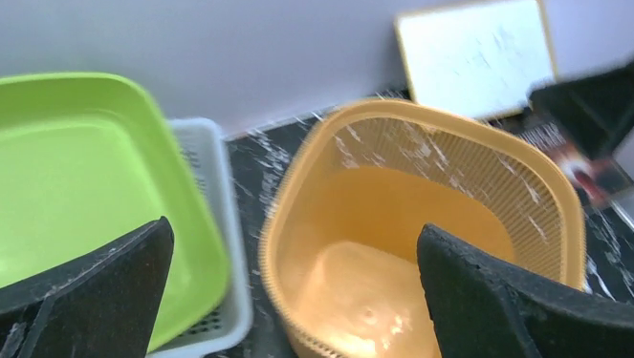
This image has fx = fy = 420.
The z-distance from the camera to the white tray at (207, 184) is 23 inches.
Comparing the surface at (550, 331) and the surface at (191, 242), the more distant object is the surface at (191, 242).
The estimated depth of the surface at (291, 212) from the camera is 14 inches.
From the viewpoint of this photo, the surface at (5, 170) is 20 inches away.
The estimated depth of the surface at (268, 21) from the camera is 25 inches.
